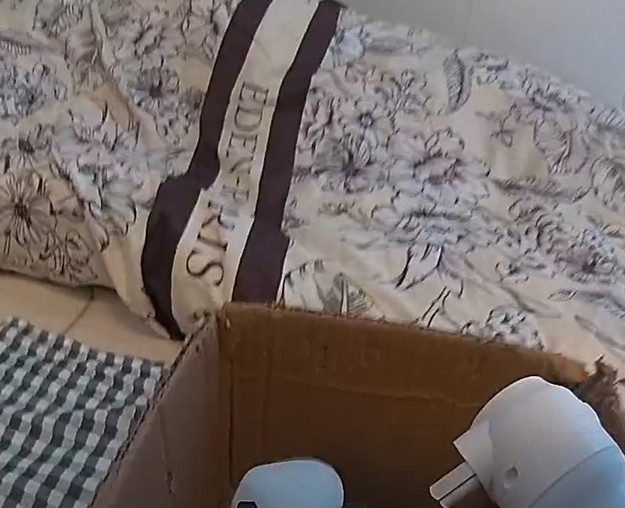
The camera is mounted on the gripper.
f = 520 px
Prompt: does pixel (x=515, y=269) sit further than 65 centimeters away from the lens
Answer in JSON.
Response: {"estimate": false}

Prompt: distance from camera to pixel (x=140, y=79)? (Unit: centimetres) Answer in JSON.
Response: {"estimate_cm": 64.2}

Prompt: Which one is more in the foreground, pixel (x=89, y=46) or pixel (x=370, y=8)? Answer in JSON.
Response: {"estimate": "pixel (x=89, y=46)"}

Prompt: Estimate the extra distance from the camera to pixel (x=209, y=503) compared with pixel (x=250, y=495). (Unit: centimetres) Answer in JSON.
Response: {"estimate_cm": 16.3}

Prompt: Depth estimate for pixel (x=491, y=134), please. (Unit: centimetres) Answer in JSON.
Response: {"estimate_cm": 66.5}

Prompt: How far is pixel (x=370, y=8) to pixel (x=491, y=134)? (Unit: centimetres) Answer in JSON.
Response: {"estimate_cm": 55.7}

